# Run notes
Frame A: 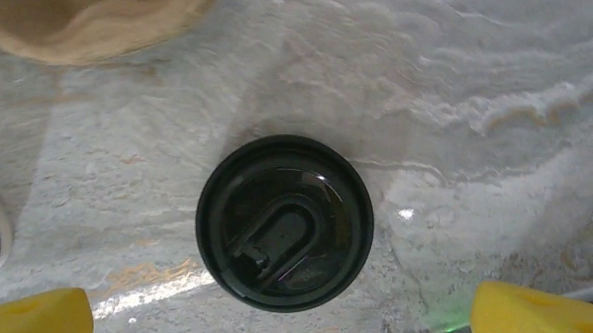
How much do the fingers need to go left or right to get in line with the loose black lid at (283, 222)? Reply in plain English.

Approximately 0.2 cm to the right.

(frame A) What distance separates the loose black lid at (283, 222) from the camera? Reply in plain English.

I'd estimate 18.0 cm.

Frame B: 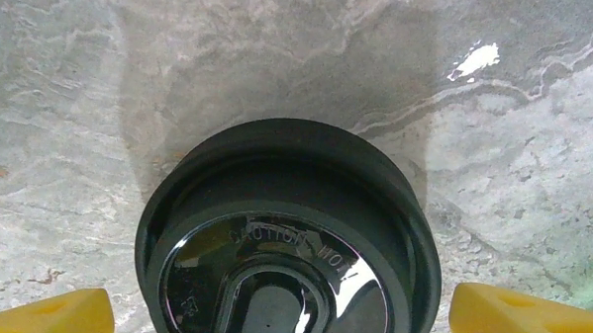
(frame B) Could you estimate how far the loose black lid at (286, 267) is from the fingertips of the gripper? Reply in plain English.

Something like 0.9 cm.

